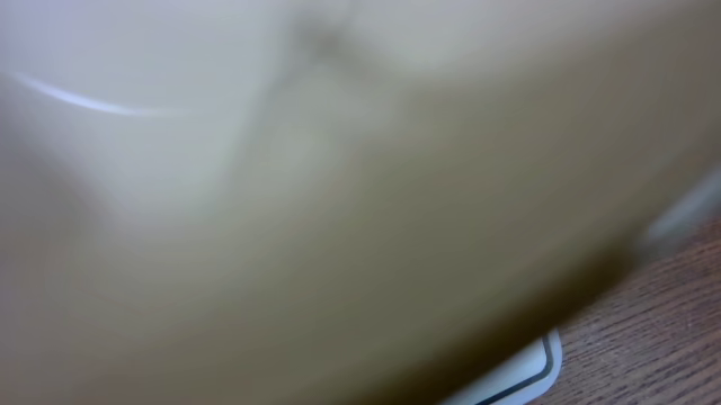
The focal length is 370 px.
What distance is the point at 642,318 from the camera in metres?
0.139

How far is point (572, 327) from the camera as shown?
0.132 meters

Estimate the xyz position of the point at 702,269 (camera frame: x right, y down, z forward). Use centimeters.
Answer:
(13.8, 2.7, 14.6)

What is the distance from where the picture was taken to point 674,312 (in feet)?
0.465

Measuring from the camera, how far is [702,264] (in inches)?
5.77

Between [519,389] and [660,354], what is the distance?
0.073 meters

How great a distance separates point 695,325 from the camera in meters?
0.143

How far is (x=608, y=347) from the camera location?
134 mm

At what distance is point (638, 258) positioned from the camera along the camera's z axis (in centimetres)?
14.1

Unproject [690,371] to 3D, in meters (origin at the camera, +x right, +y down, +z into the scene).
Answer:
(0.128, 0.065, 0.141)

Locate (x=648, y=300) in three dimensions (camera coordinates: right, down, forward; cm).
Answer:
(11.1, 3.8, 14.0)

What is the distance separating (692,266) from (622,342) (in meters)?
0.045

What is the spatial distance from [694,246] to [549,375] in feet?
0.301

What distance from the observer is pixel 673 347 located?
14.0cm

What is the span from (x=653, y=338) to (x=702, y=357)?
2.4cm

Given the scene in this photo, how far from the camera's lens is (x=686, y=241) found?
146 millimetres
